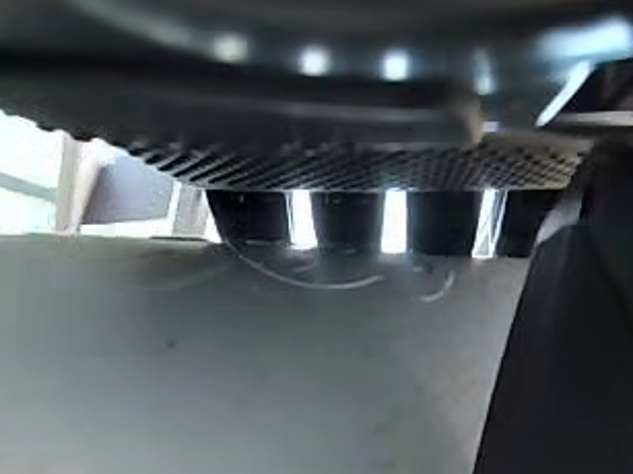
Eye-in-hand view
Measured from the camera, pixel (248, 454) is eight centimetres away.
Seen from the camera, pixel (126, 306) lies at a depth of nine centimetres.
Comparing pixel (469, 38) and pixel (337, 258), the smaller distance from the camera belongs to pixel (469, 38).
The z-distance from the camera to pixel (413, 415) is eight centimetres.
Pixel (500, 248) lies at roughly ten centimetres from the camera.
